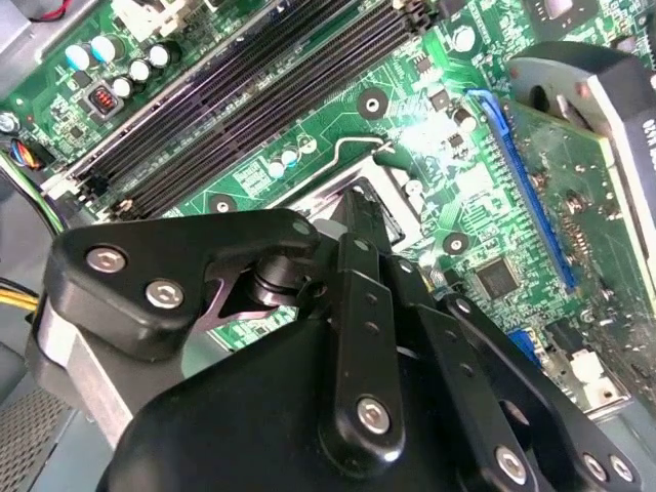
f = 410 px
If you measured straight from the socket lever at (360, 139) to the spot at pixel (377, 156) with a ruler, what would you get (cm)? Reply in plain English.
Between the socket lever at (360, 139) and the spot at pixel (377, 156), the distance is 1.0cm.

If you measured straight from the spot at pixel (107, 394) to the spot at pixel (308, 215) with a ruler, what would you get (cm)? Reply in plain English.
Between the spot at pixel (107, 394) and the spot at pixel (308, 215), the distance is 11.4cm.

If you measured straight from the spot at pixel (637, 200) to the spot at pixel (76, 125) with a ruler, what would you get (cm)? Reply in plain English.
Between the spot at pixel (637, 200) and the spot at pixel (76, 125), the distance is 18.3cm.

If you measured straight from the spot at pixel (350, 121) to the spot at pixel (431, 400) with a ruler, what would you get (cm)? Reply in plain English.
Between the spot at pixel (350, 121) and the spot at pixel (431, 400), the distance is 10.9cm.

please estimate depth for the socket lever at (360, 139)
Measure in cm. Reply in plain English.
The distance between the lens and the socket lever at (360, 139) is 15.9cm.

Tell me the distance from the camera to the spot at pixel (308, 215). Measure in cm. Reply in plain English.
The camera's distance to the spot at pixel (308, 215) comes out to 17.0cm.

